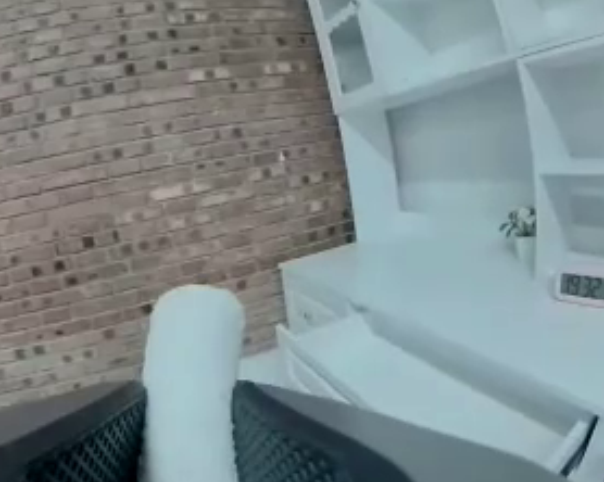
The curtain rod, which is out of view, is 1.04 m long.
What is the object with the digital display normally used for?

Telling the time

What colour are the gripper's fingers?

Black and dark grey

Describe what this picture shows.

A gripper holds a white cylindrical object in front of a white desk with shelves and an open drawer, next to a brick wall.

Given the spot at pixel (44, 116) and the white roll at (194, 411), return the one farther from the camera.

The spot at pixel (44, 116), by depth.

What is the depth value of the spot at pixel (472, 155)?

Somewhere near 1.175 meters.

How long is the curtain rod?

1.04 m

Depth estimate for the spot at pixel (361, 66), please.

About 1.218 meters.

